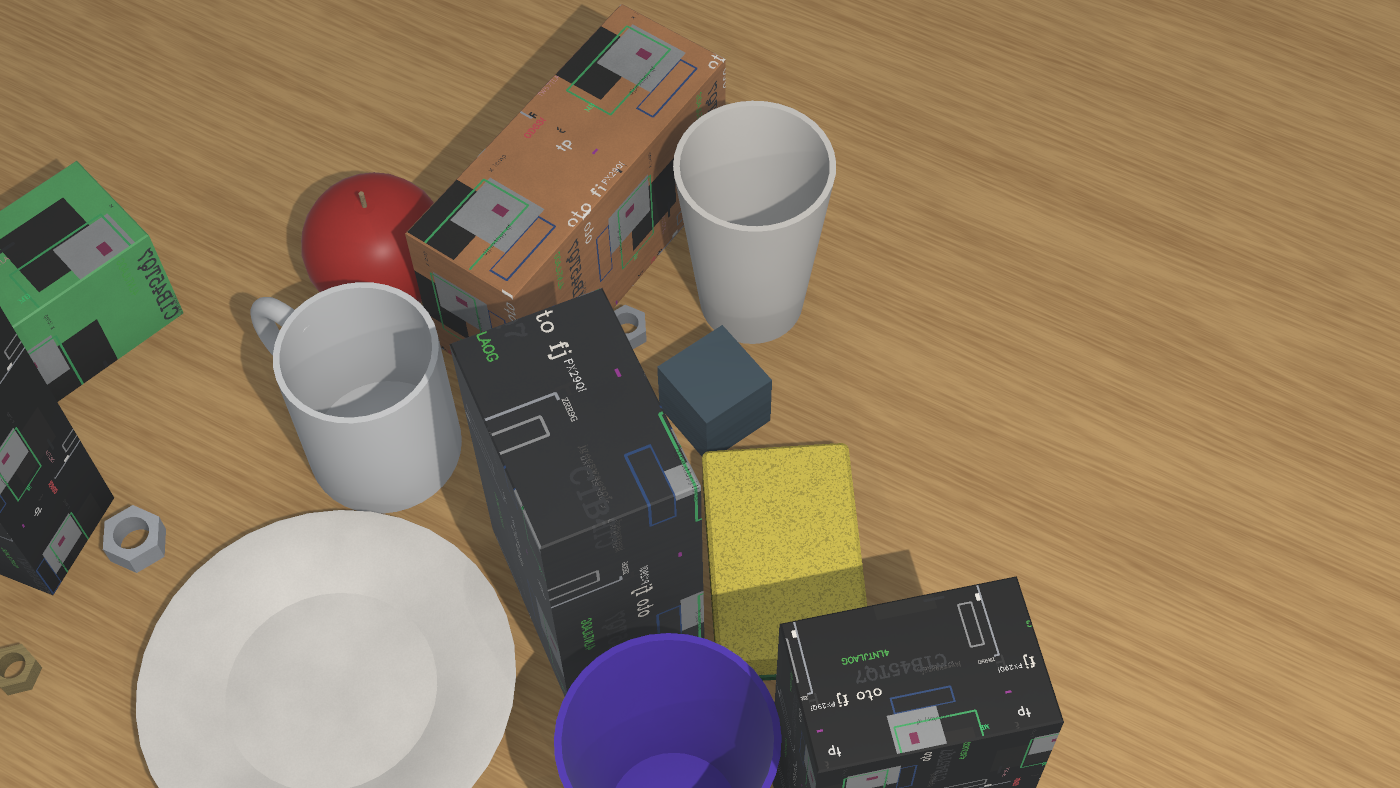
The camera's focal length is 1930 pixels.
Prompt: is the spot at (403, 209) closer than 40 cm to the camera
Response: No.

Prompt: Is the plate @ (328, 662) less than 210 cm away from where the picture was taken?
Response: Yes.

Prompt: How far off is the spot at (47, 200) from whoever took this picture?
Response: 94.0 cm.

